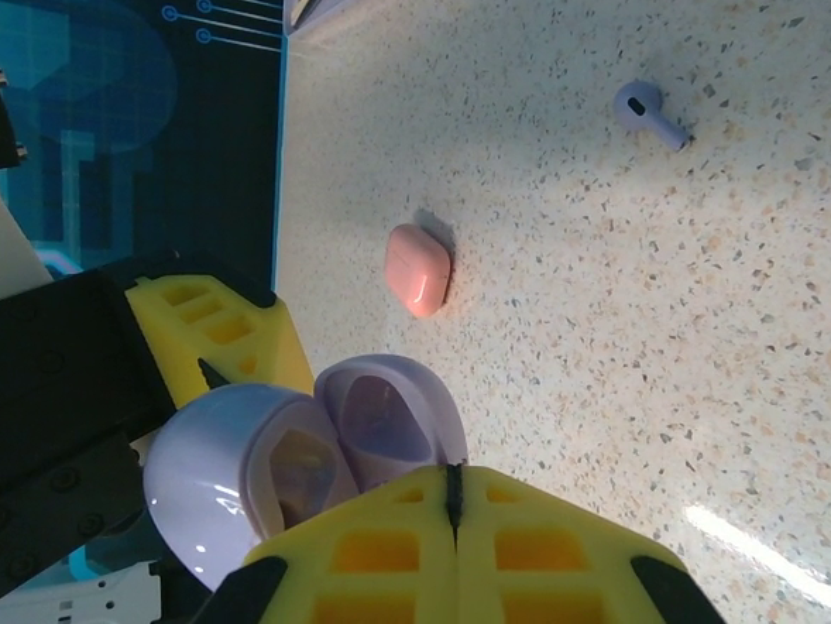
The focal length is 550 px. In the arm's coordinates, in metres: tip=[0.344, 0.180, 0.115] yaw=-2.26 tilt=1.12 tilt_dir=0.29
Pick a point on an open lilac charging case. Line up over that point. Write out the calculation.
Open lilac charging case: at (378, 420)
Going straight down, the gripper lands at: (806, 430)
Gap right in the picture ≈ -0.012 m
Gap up in the picture ≈ 0.012 m
Picture right, in the arm's axes = (cos(yaw), sin(yaw)) = (cos(-2.26), sin(-2.26)) = (-0.636, -0.772)
Picture up, in the arm's axes = (-sin(yaw), cos(yaw)) = (0.772, -0.636)
Move = gap right * picture right + gap up * picture up = -0.012 * (-0.636, -0.772) + 0.012 * (0.772, -0.636) = (0.017, 0.002) m
Target = tip + move = (0.344, 0.180) + (0.017, 0.002) = (0.361, 0.182) m
Distance to move = sqrt(0.017^2 + 0.002^2) = 0.017 m
Lined up already (within 0.02 m)? 0.017 < 0.02, so yes
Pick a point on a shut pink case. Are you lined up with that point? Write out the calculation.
Shut pink case: at (421, 268)
Going straight down, the gripper lands at: (806, 430)
Gap right in the picture ≈ -0.192 m
Gap up in the picture ≈ 0.061 m
Picture right, in the arm's axes = (cos(yaw), sin(yaw)) = (cos(-2.26), sin(-2.26)) = (-0.636, -0.772)
Picture up, in the arm's axes = (-sin(yaw), cos(yaw)) = (0.772, -0.636)
Move = gap right * picture right + gap up * picture up = -0.192 * (-0.636, -0.772) + 0.061 * (0.772, -0.636) = (0.169, 0.109) m
Target = tip + move = (0.344, 0.180) + (0.169, 0.109) = (0.513, 0.289) m
Distance to move = sqrt(0.169^2 + 0.109^2) = 0.201 m
Lined up (within 0.02 m)? 0.201 >= 0.02, so no
